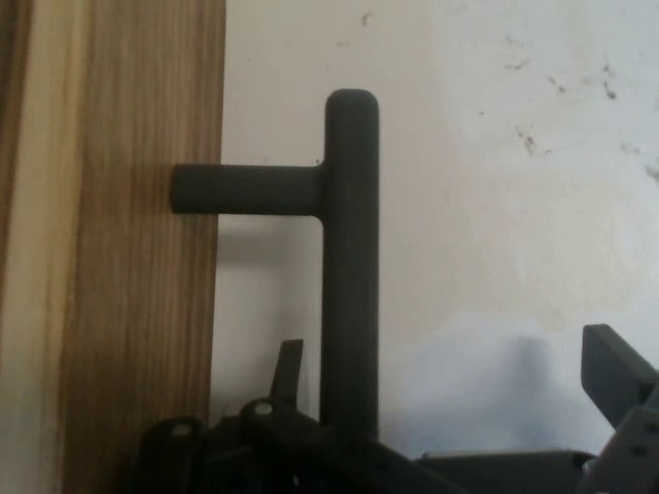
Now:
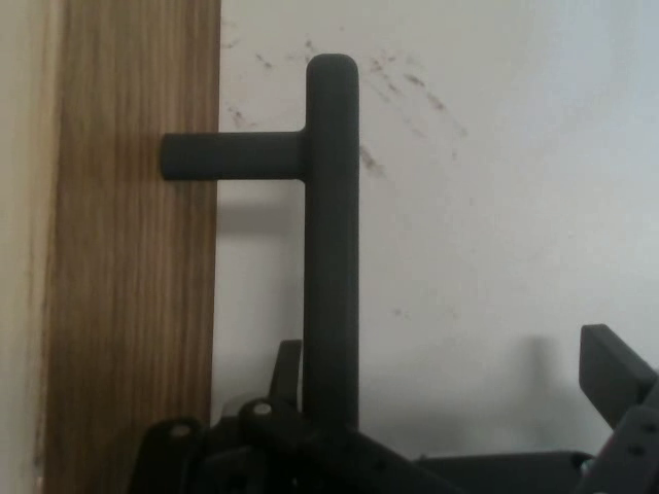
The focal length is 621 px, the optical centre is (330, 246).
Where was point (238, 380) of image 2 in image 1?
[545, 428]
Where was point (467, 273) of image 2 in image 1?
out of view
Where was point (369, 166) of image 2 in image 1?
out of view
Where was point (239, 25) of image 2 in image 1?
[529, 45]
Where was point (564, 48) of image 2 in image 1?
out of view
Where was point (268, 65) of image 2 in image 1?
[562, 89]
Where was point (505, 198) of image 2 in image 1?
out of view
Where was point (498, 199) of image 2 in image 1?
out of view
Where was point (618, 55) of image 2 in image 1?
out of view
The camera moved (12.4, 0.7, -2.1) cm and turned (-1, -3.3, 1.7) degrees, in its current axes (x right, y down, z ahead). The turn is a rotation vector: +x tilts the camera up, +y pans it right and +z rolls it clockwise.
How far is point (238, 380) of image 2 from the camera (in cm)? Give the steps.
In image 1: (545, 428)
Lens distortion: small
With the camera's turn undone = (545, 428) rotated by (1, 3.3, -1.7) degrees = (590, 413)
Shift in x = 590 - 238 = 352 px
Pixels from centre = 590 - 330 = 260 px
Depth = (focal length * move right - pixels from centre * move ahead) / shift = (621 * 12.4 - 260 * (-2.1)) / 352 = (7700.4 - (-546)) / 352 = 8246.4 / 352 = 23.4 cm
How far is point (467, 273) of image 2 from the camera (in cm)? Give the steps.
In image 1: out of view, so can't triangulate
Depth ≈ 23.0 cm
